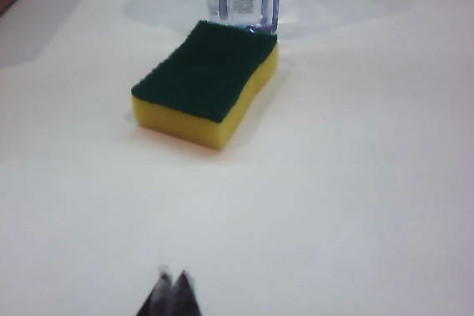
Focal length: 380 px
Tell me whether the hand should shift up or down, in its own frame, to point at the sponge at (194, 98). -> Down
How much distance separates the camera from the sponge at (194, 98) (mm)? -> 248 mm
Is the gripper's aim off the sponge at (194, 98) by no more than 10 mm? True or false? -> False
